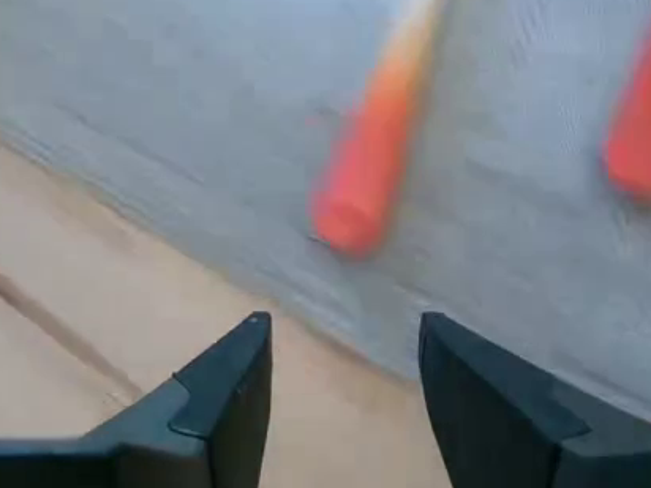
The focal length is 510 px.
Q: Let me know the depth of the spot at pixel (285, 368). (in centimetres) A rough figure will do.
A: around 17 centimetres
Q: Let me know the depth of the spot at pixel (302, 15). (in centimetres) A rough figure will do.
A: around 17 centimetres
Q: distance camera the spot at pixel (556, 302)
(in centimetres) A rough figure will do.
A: around 14 centimetres
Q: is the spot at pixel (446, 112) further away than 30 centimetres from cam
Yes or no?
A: no
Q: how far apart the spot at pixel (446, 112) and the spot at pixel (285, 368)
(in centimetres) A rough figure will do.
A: around 9 centimetres
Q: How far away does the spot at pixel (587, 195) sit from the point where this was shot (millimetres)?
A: around 132 millimetres
